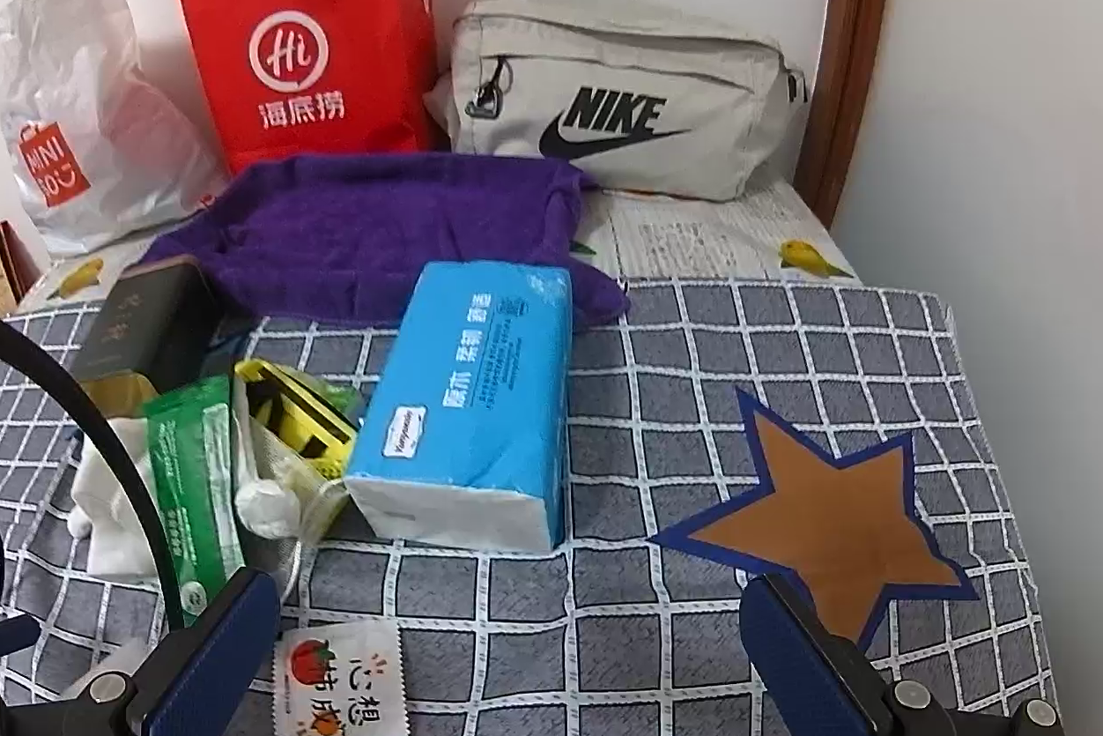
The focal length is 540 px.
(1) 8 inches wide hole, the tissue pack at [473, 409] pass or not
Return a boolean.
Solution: True
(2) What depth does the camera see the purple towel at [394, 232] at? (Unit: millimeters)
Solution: 434 millimeters.
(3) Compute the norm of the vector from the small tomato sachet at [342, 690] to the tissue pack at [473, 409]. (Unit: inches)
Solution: 5.5 inches.
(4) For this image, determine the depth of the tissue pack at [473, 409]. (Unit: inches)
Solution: 9.4 inches.
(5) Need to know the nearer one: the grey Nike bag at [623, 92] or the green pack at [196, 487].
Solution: The green pack.
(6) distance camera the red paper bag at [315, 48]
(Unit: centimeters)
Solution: 39.5 centimeters.
